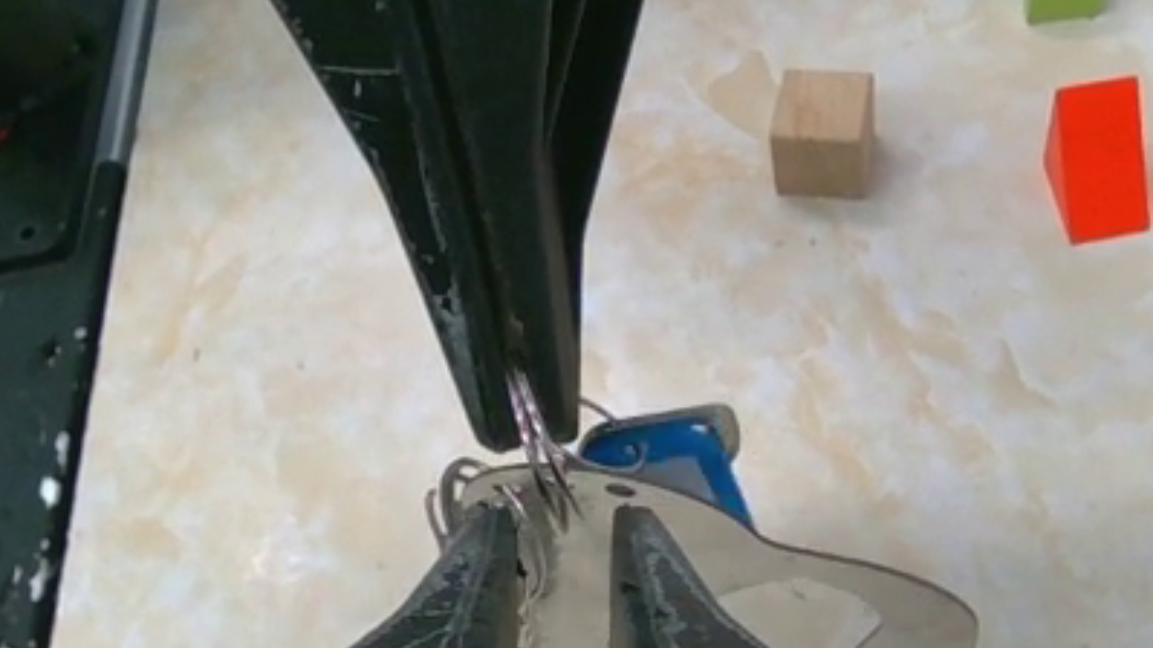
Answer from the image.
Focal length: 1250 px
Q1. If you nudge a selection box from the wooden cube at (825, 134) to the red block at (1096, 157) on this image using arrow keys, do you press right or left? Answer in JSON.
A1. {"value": "right"}

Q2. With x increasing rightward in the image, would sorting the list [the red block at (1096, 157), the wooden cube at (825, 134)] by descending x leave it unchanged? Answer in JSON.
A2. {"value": "yes"}

